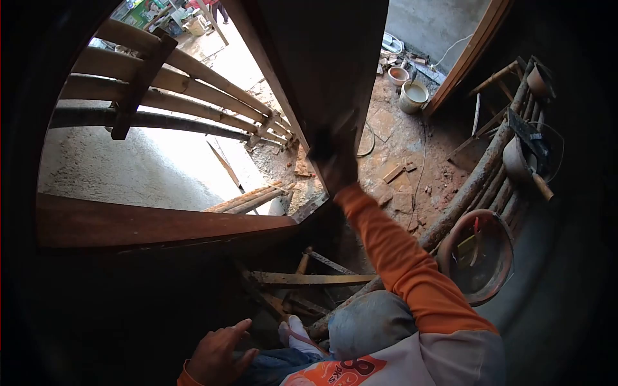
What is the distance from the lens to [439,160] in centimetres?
199.7

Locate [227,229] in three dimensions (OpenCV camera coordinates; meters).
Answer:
(-0.252, 0.093, 0.547)

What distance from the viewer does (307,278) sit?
2.804ft

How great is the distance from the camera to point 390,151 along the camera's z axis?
82.39 inches

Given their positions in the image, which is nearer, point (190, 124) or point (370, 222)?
point (370, 222)

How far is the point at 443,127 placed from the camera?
2.044 metres

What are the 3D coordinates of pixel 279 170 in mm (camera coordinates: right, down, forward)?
(-381, -328, 2258)

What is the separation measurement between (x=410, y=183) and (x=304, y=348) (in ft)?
6.582

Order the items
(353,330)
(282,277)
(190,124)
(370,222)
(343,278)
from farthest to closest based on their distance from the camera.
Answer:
(343,278) > (282,277) > (190,124) > (370,222) > (353,330)

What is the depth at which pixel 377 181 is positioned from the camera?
6.759 ft

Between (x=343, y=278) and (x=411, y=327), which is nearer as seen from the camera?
(x=411, y=327)

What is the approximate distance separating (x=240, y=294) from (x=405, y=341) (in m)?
0.644

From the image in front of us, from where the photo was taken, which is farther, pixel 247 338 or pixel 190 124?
pixel 190 124

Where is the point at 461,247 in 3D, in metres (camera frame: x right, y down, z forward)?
(0.377, 0.123, 0.380)

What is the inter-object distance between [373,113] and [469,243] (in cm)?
213.1

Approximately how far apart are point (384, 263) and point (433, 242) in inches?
11.06

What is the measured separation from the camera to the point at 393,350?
0.536 feet

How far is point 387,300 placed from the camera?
0.242 m

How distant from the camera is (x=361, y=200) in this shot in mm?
367

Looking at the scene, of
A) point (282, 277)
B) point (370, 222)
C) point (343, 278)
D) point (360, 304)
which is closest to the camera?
point (360, 304)

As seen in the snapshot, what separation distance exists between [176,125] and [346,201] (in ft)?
1.862

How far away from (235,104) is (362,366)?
2.980 ft

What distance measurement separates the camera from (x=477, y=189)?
49.4cm
